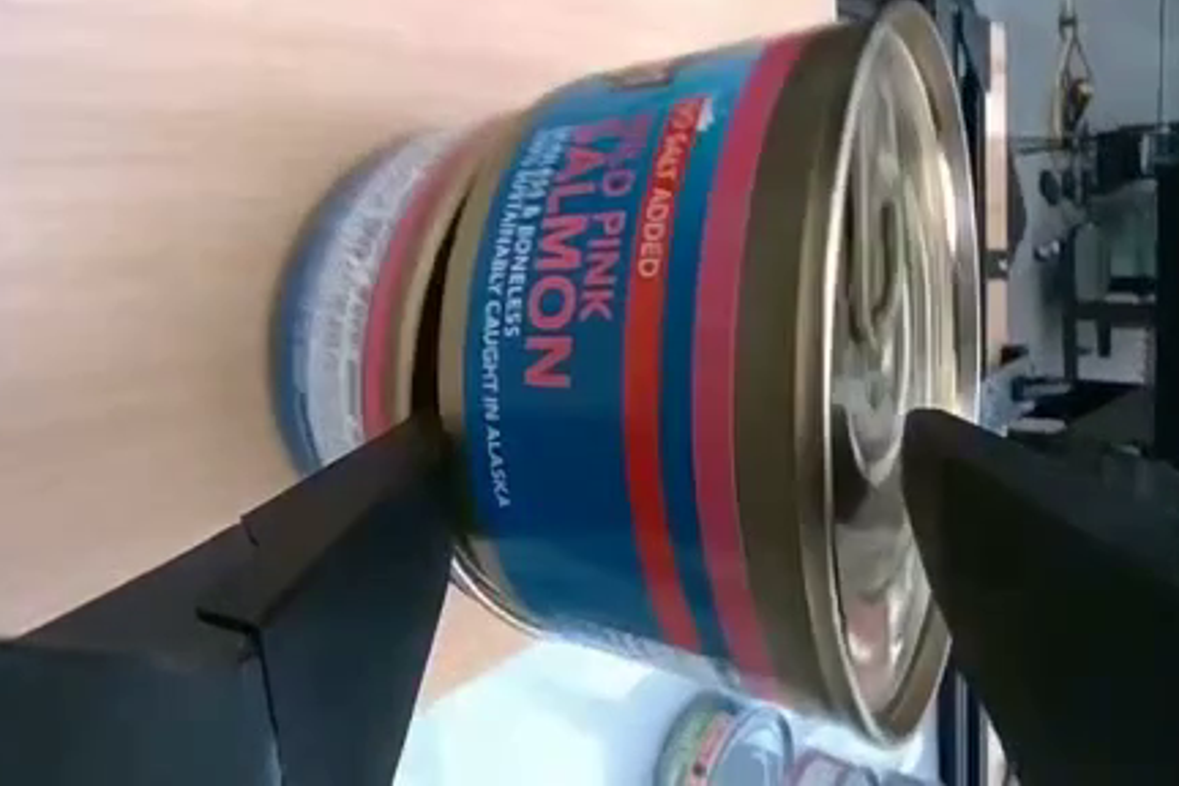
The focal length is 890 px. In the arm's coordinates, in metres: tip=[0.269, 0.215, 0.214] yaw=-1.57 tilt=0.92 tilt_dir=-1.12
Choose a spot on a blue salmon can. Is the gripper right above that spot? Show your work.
Blue salmon can: pixel (710, 298)
Where the gripper would land: (675, 458)
Offset right in the picture: about -0.017 m (as if seen from straight overhead; perspective puts the point's pixel right of the landing spot)
Offset up in the picture: about 0.020 m
Picture right, in the arm's axes = (cos(yaw), sin(yaw)) = (cos(-1.57), sin(-1.57)) = (0.001, -1.000)
Picture up, in the arm's axes = (-sin(yaw), cos(yaw)) = (1.000, 0.001)
Move = offset right * picture right + offset up * picture up = -0.017 * (0.001, -1.000) + 0.020 * (1.000, 0.001) = (0.020, 0.017) m
Goal = tip + move = (0.269, 0.215) + (0.020, 0.017) = (0.289, 0.232) m
Length of the move = sqrt(0.020^2 + 0.017^2) = 0.026 m
Lined up (within 0.02 m)? 0.026 >= 0.02, so no
